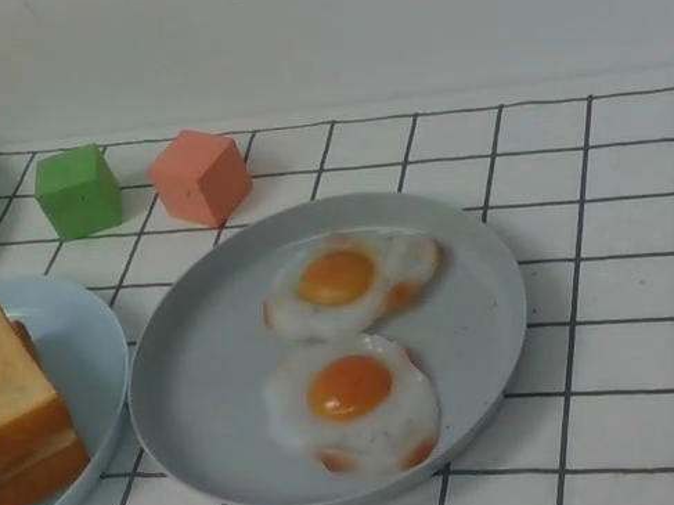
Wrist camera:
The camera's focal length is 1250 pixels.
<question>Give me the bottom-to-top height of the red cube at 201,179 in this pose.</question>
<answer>35 millimetres</answer>
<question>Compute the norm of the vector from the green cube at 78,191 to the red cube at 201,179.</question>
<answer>75 millimetres</answer>
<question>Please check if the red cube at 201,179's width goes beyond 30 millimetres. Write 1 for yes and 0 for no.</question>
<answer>1</answer>
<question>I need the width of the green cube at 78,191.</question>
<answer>42 millimetres</answer>
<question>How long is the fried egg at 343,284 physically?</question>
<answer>89 millimetres</answer>
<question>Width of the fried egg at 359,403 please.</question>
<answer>79 millimetres</answer>
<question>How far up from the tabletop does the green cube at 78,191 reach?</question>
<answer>34 millimetres</answer>
